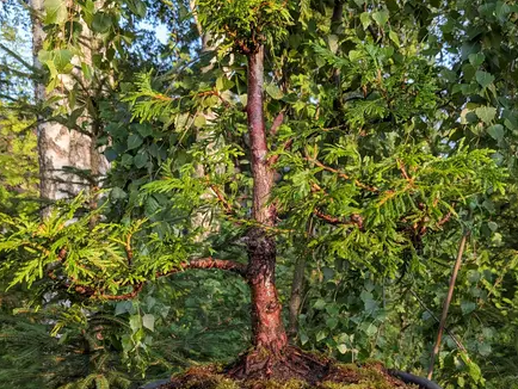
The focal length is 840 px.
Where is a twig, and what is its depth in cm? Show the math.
Pixel: (448, 303)
Edges: (429, 378), (466, 232)
Size in the image = √((466 - 429)² + (378 - 232)²) = 151 px
Physical size ≈ 21.6 cm
Depth = focal length · physical size / size in the image = 840 · 21.6 / 151 = 120.2 cm
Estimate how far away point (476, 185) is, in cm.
79.8
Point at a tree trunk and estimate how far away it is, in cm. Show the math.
Pixel: (263, 220)
Edges: (256, 50), (270, 351)
Size in the image = √((270 - 256)² + (351 - 50)²) = 301 px
Physical size ≈ 32.4 cm
Depth = focal length · physical size / size in the image = 840 · 32.4 / 301 = 90.4 cm
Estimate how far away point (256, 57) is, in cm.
93.7
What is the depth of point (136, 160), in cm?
118.1
